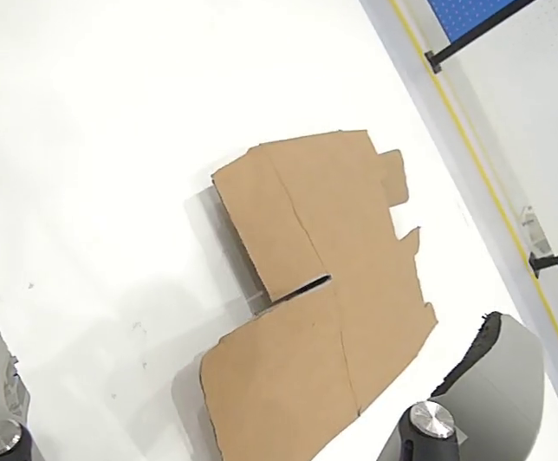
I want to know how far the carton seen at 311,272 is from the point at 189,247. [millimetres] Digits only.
66
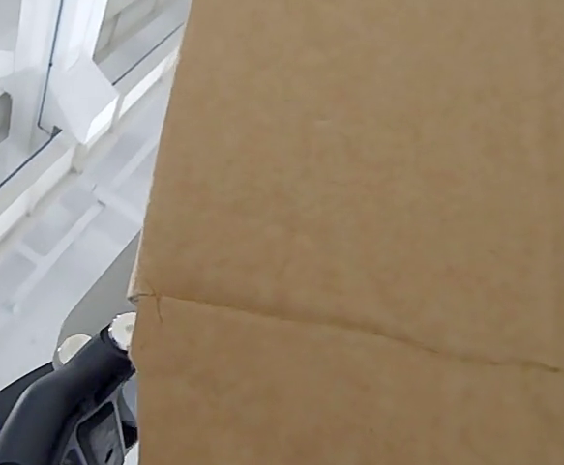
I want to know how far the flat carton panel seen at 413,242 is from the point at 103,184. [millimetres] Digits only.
4257
